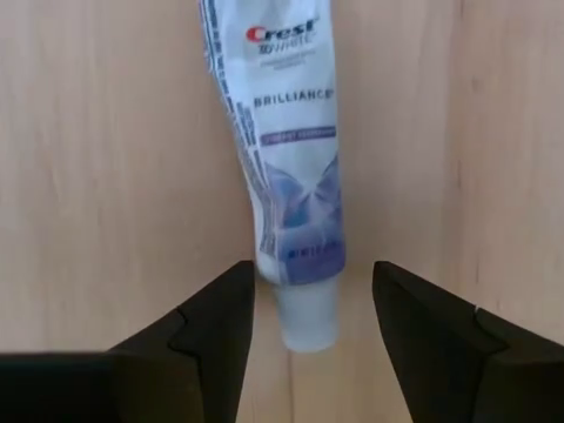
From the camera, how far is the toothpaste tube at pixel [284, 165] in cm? Roughly 8.6 cm
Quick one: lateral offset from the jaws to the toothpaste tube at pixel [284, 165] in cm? 0.9 cm left
